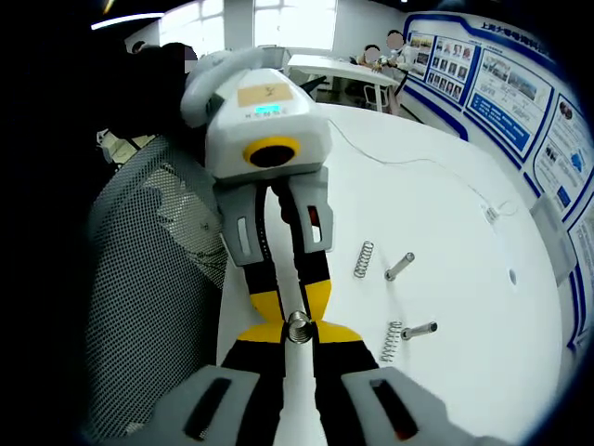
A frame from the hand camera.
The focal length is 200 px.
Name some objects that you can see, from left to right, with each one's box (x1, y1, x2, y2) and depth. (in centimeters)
white table: [288, 55, 397, 112], 140.8 cm
metal bolt: [384, 253, 415, 282], 23.5 cm
metal bolt: [401, 321, 438, 341], 18.9 cm

